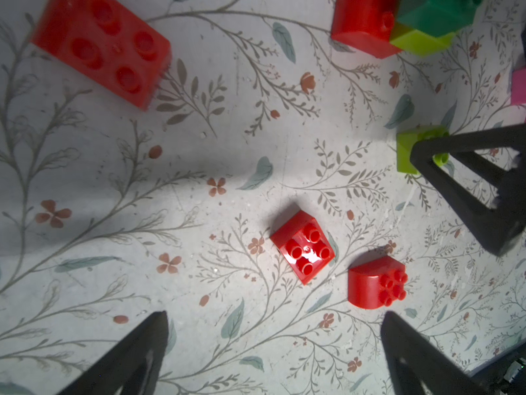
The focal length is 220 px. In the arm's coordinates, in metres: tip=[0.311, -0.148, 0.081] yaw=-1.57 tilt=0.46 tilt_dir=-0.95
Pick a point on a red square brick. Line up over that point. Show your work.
Red square brick: pixel (303, 251)
Going straight down, the gripper lands at: (236, 254)
Error right in the picture ≈ 0.040 m
Error up in the picture ≈ 0.005 m
Picture right, in the arm's axes = (cos(yaw), sin(yaw)) = (cos(-1.57), sin(-1.57)) = (0.001, -1.000)
Picture up, in the arm's axes = (-sin(yaw), cos(yaw)) = (1.000, 0.001)
Move = error right × picture right + error up × picture up = 0.040 × (0.001, -1.000) + 0.005 × (1.000, 0.001) = (0.005, -0.040) m
New position = tip + move = (0.311, -0.148) + (0.005, -0.040) = (0.316, -0.188) m
Length of the move = √(0.005² + (-0.040)²) = 0.040 m
Lined up to begin with (within 0.02 m)? 0.040 ≥ 0.02, so no
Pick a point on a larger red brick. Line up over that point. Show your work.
Larger red brick: pixel (103, 51)
Going straight down, the gripper lands at: (236, 254)
Error right in the picture ≈ -0.057 m
Error up in the picture ≈ 0.106 m
Picture right, in the arm's axes = (cos(yaw), sin(yaw)) = (cos(-1.57), sin(-1.57)) = (0.001, -1.000)
Picture up, in the arm's axes = (-sin(yaw), cos(yaw)) = (1.000, 0.001)
Move = error right × picture right + error up × picture up = -0.057 × (0.001, -1.000) + 0.106 × (1.000, 0.001) = (0.106, 0.057) m
New position = tip + move = (0.311, -0.148) + (0.106, 0.057) = (0.417, -0.091) m
Length of the move = √(0.106² + 0.057²) = 0.120 m
Lined up to begin with (within 0.02 m)? 0.120 ≥ 0.02, so no
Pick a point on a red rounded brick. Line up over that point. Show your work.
Red rounded brick: pixel (374, 283)
Going straight down, the gripper lands at: (236, 254)
Error right in the picture ≈ 0.114 m
Error up in the picture ≈ -0.039 m
Picture right, in the arm's axes = (cos(yaw), sin(yaw)) = (cos(-1.57), sin(-1.57)) = (0.001, -1.000)
Picture up, in the arm's axes = (-sin(yaw), cos(yaw)) = (1.000, 0.001)
Move = error right × picture right + error up × picture up = 0.114 × (0.001, -1.000) + (-0.039) × (1.000, 0.001) = (-0.039, -0.114) m
New position = tip + move = (0.311, -0.148) + (-0.039, -0.114) = (0.272, -0.262) m
Length of the move = √((-0.039)² + (-0.114)²) = 0.120 m
Lined up to begin with (within 0.02 m)? 0.120 ≥ 0.02, so no
